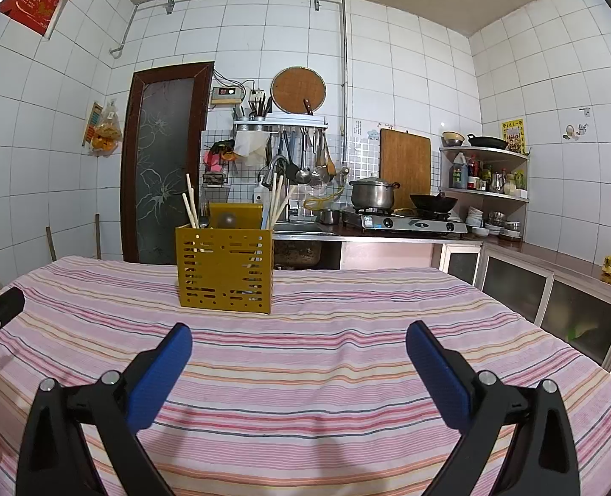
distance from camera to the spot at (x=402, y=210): 164.5 cm
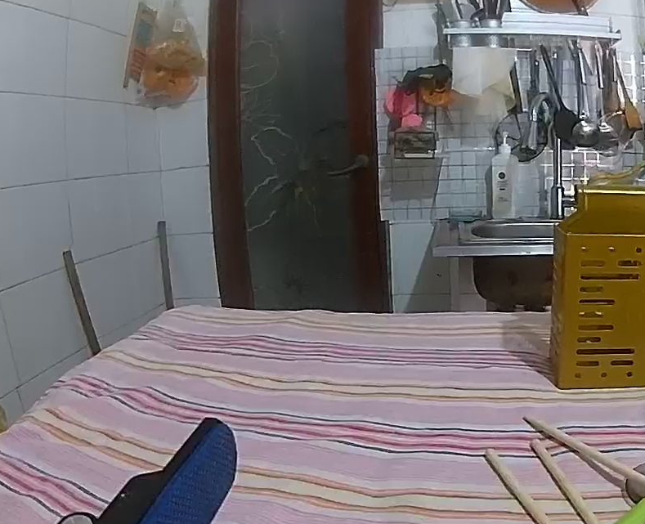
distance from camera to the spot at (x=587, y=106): 138.8 cm
